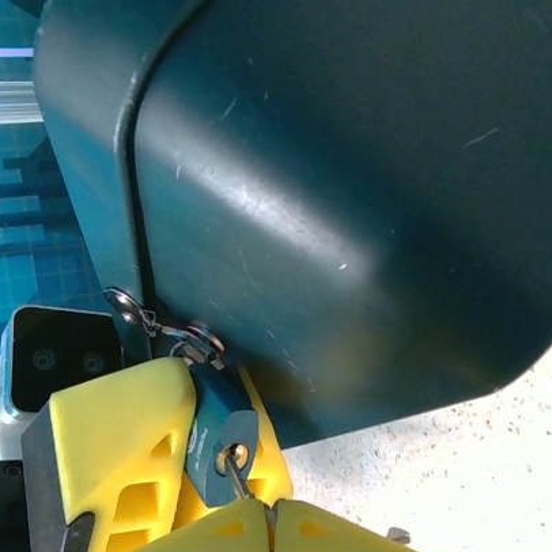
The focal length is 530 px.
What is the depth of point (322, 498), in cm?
43.5
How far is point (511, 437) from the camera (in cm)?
21.2
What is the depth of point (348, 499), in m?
0.384
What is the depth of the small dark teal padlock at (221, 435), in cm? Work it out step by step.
Real size ≈ 1.5 cm
Opposite edges: (190, 434), (257, 437)
Size in pixels = √((257 - 190)² + (437 - 434)²) = 67 px
Distance from the camera = focal length · real size / size in pixels = 530 · 1.5 / 67 = 11.9 cm
